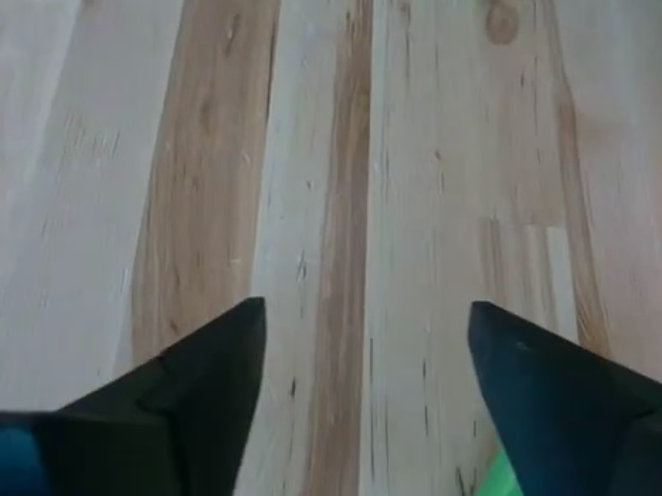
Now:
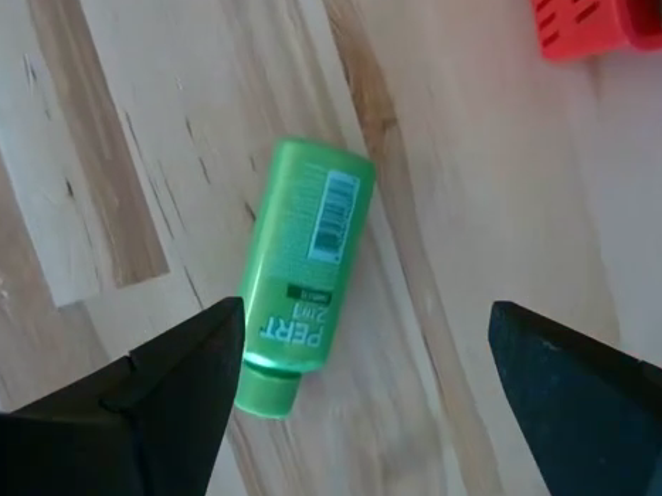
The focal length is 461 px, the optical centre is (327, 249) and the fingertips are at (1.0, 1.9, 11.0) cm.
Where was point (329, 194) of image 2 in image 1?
out of view
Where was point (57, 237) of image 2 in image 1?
[262, 432]
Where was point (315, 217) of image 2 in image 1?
out of view
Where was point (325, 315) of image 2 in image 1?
out of view
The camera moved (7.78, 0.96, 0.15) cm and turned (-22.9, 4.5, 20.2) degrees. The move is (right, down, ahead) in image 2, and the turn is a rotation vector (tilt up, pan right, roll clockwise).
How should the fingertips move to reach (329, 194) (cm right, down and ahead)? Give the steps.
Match in image 1: out of view, so can't triangulate
Depth ≈ 16.1 cm
Right of the camera = (x − centre x) × depth / focal length = (329 − 327) × 16.1 / 461 = 0.1 cm
Down from the camera = (y − centre y) × depth / focal length = (194 − 249) × 16.1 / 461 = -1.9 cm
From the fingertips = (right, down, depth) − fingertips = (0.1, -1.9, 16.1) − (1.0, 1.9, 11.0) = (-0.9, -3.8, 5.1) cm
Between the fingers? no
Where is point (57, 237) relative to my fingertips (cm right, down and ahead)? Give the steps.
Match in image 1: (262, 432)
Lens distortion: small
With the camera's turn undone = (262, 432) rotated by (22.9, -4.5, -20.2) degrees = (263, 259)
Parallax in x = 263 − 57 = 206 px
Pixels from centre = 263 − 327 = -64 px
Depth = (focal length × move right − pixels from centre × move ahead) / parallax = (461 × 7.78 − (-64) × 0.15) / 206 = (3586.58 − (-9.6)) / 206 = 3596.18 / 206 = 17.5 cm
Right of the camera ≈ -10.4 cm
Down from the camera ≈ -0.5 cm
From the fingertips = (right, down, depth) − fingertips = (-10.4, -0.5, 17.5) − (1.0, 1.9, 11.0) = (-11.4, -2.4, 6.5) cm
Between the fingers? no
